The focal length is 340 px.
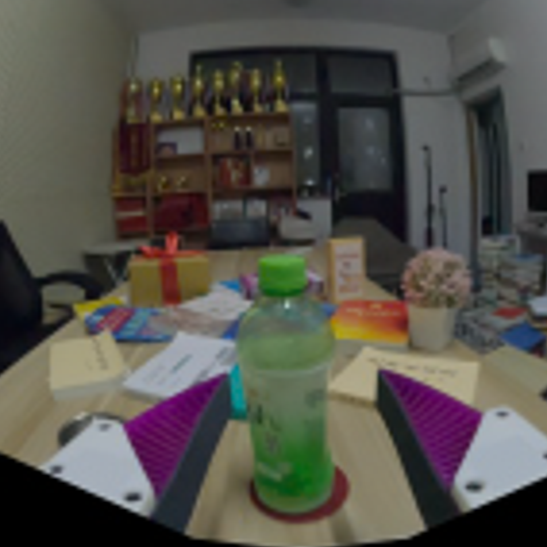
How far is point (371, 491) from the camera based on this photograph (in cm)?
24.4

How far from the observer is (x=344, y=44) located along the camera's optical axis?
300.0cm

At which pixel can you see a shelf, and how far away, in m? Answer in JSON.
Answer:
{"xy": [209, 156], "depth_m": 2.979}

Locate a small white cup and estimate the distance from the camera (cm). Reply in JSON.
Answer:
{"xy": [437, 317], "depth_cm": 47.2}

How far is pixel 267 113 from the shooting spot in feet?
9.509

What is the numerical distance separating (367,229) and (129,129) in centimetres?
247.6

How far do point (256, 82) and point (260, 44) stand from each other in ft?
2.023

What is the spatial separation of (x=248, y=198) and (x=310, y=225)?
2.354 feet

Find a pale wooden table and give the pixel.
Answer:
(21,406)

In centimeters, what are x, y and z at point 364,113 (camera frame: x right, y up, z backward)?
(95.9, 171.9, -324.9)

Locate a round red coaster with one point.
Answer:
(337, 494)

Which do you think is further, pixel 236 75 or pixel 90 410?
pixel 236 75

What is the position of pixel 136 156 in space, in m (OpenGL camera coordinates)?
(-1.340, 1.095, -2.914)

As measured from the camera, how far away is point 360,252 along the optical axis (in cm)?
77.4

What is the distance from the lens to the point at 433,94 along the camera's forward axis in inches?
124.74

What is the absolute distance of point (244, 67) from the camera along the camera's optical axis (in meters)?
3.052

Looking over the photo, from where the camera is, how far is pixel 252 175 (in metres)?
3.050

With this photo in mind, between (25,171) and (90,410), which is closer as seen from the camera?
(90,410)

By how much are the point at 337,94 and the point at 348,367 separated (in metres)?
3.456

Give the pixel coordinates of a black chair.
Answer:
[5, 294]

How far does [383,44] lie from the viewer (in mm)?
3004

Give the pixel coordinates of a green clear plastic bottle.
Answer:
(286, 387)
